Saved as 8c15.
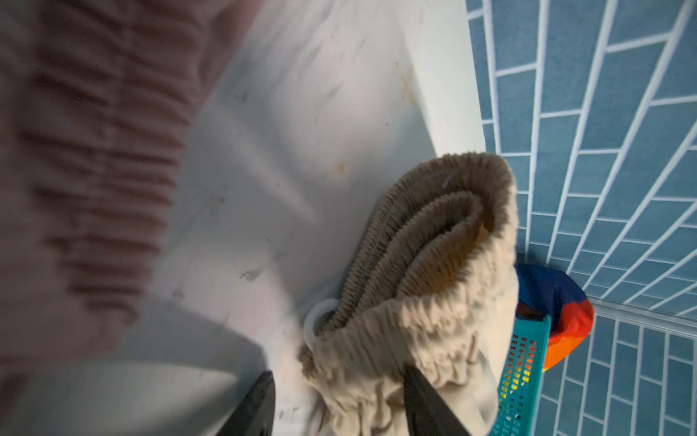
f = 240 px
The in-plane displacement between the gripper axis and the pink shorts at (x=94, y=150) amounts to 5.2 cm to the left and 8.0 cm up.
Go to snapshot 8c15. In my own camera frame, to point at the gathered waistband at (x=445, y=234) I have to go up.
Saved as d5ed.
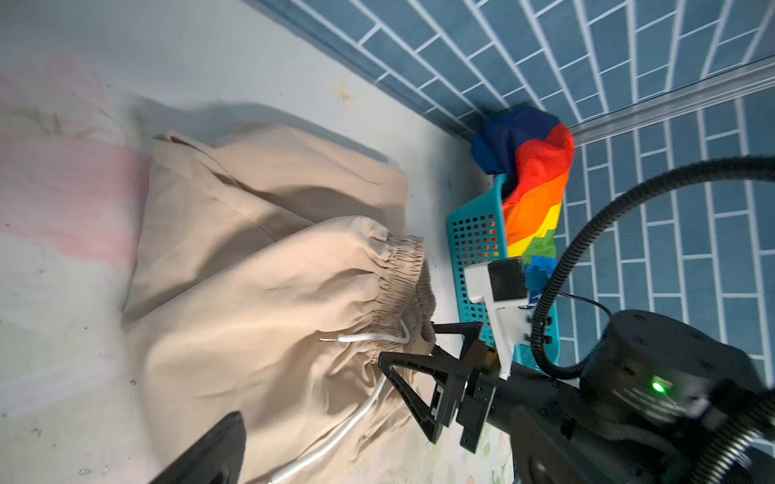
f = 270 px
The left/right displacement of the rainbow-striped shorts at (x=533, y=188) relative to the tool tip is 23.9 cm to the right.
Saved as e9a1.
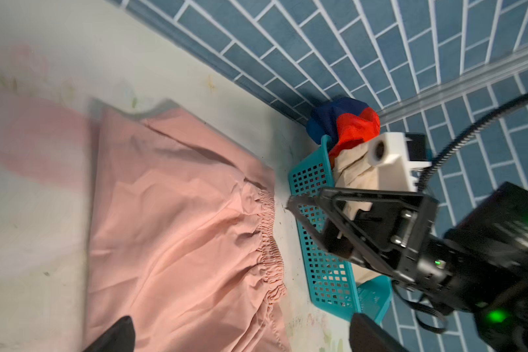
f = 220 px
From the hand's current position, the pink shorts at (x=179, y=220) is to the left.
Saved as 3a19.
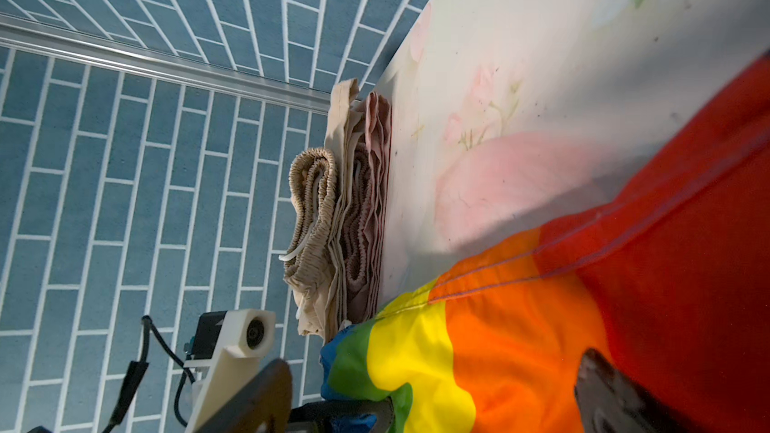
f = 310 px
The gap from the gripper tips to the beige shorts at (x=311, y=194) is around 28.9 cm.
